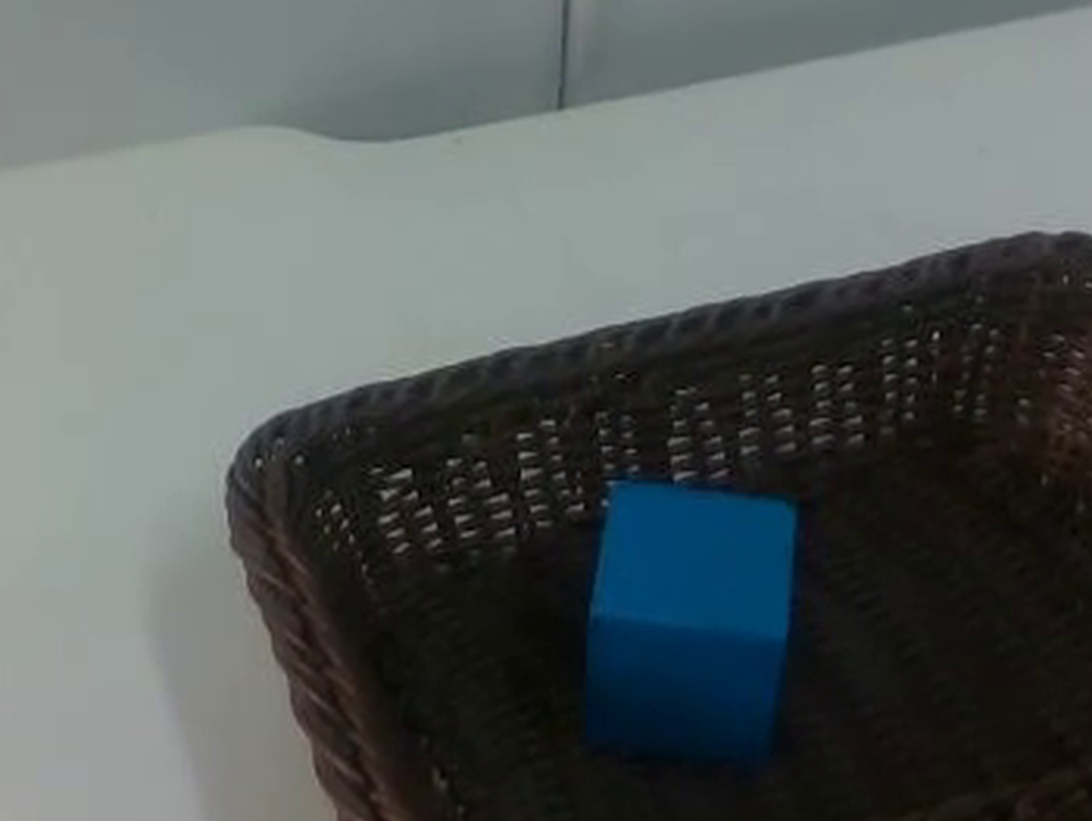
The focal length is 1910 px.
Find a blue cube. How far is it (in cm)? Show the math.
Location: (691, 619)
Opposite edges: (670, 757), (707, 488)
Apparent size = √((707 − 670)² + (757 − 488)²) = 272 px
True size ≈ 7.1 cm
Depth = focal length × true size ÷ apparent size = 1910 × 7.1 ÷ 272 = 49.9 cm
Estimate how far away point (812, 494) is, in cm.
57.9
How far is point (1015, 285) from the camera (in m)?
0.576
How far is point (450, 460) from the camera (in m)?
0.542
